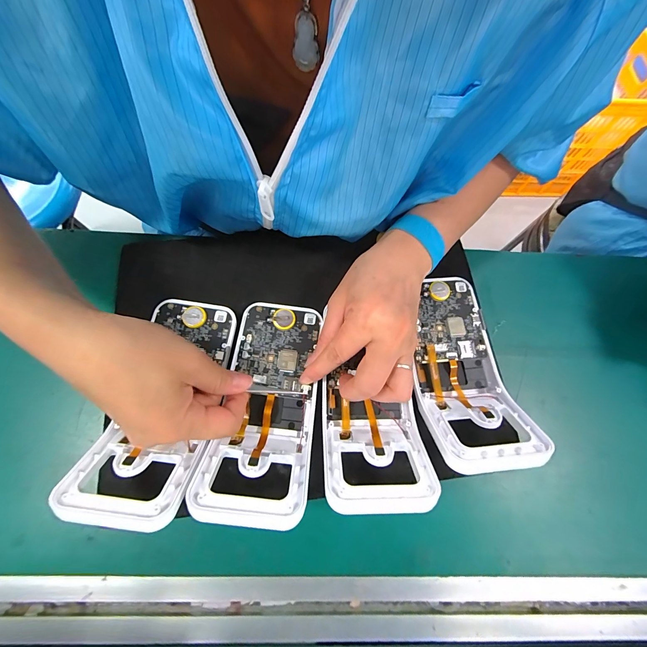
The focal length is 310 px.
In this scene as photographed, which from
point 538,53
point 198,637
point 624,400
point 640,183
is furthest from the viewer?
point 640,183

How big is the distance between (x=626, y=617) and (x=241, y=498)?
1.023 feet

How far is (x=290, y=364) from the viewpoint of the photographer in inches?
10.64

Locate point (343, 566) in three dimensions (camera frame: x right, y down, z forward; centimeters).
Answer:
(1.6, 19.3, 24.7)

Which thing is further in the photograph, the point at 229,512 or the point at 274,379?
the point at 274,379

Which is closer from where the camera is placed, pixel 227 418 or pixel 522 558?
pixel 227 418

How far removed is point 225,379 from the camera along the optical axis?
23.1 centimetres

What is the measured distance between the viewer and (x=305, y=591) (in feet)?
0.787

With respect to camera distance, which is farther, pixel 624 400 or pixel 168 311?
pixel 624 400

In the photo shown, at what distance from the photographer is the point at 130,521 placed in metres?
0.194

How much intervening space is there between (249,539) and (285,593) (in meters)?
0.048

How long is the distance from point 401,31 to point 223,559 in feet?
1.243

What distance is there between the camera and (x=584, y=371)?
31.4cm

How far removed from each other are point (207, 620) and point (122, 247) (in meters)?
0.332

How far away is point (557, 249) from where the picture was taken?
544mm

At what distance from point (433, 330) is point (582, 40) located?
203 mm

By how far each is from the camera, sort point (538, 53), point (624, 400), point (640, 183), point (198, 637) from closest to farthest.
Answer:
point (538, 53) < point (198, 637) < point (624, 400) < point (640, 183)

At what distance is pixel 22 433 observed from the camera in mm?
345

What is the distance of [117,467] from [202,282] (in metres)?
0.168

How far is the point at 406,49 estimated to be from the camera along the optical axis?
17.2cm

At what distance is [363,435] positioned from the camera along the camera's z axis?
0.250m

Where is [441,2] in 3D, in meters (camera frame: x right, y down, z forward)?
(0.060, -0.162, 0.157)

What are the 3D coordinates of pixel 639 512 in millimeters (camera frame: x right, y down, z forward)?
(276, 165, 272)
